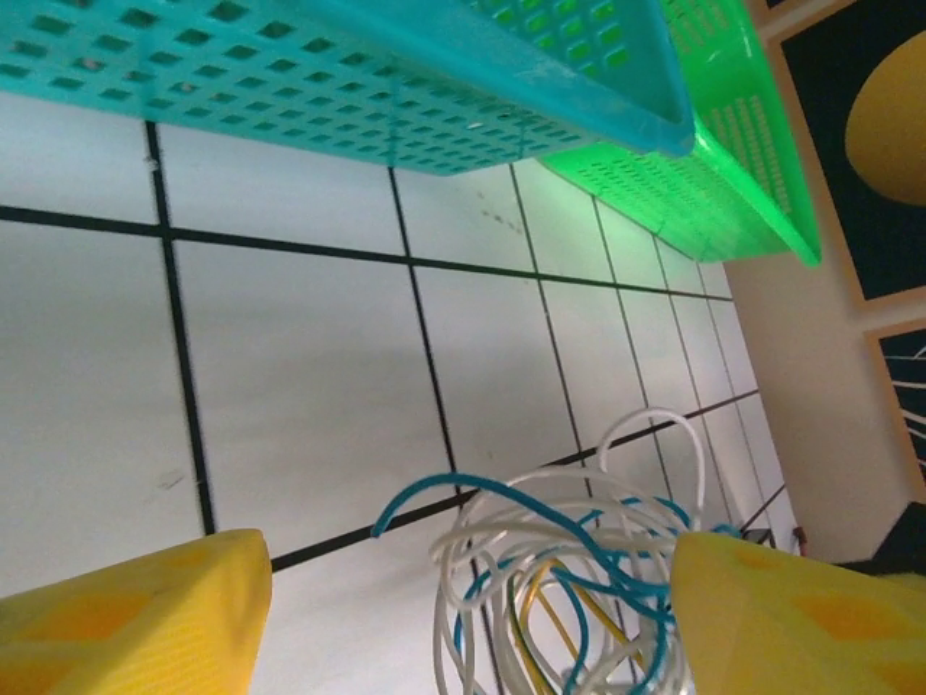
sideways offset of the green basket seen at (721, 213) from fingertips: right by 18 cm
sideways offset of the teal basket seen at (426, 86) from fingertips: left by 1 cm
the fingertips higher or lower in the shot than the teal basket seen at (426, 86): lower
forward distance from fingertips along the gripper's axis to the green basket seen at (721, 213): 33 cm
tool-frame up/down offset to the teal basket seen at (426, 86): up by 7 cm
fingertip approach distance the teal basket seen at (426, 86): 10 cm
